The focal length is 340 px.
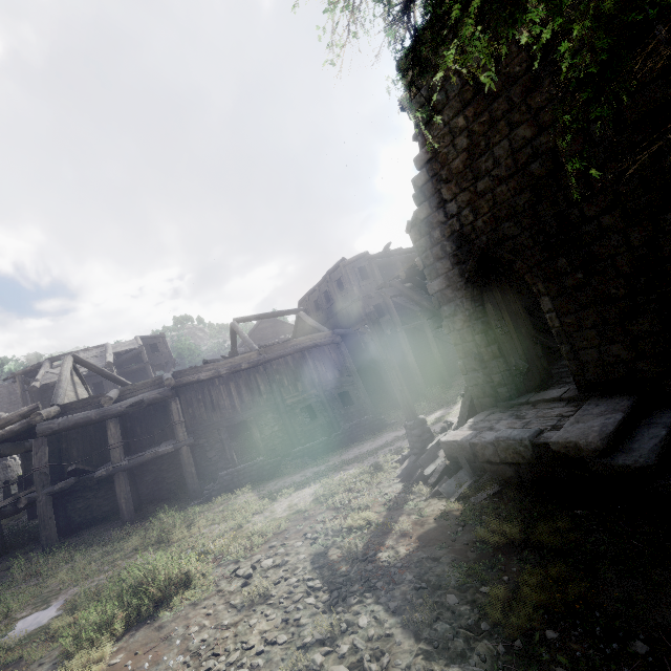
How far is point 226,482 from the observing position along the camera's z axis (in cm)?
1287

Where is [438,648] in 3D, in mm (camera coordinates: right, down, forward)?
(1136, 3443, 3691)

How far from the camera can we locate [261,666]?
13.4 feet

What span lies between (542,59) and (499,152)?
1.68 metres

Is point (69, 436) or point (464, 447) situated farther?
point (69, 436)

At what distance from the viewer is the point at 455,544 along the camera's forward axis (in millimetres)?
5473

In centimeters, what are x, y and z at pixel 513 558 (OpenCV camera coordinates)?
(253, 318, 478)

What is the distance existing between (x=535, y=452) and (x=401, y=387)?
4338 mm

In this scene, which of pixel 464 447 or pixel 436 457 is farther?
pixel 436 457

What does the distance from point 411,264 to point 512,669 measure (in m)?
9.56

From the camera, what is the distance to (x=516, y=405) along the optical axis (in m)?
8.75

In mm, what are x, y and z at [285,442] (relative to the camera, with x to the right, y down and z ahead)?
(-2612, 5635, 17594)

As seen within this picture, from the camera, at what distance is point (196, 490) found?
44.4ft

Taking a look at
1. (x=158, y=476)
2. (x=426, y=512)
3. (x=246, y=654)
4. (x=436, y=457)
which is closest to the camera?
(x=246, y=654)

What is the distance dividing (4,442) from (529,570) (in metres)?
19.5

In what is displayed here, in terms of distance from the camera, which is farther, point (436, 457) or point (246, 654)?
point (436, 457)

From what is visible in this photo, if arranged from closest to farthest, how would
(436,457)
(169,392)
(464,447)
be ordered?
(464,447), (436,457), (169,392)

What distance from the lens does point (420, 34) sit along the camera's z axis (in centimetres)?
409

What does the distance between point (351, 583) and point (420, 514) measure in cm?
211

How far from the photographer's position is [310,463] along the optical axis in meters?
13.4

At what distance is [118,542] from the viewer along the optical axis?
1018cm

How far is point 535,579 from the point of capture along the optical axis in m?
4.12

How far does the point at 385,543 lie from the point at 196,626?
10.7 feet
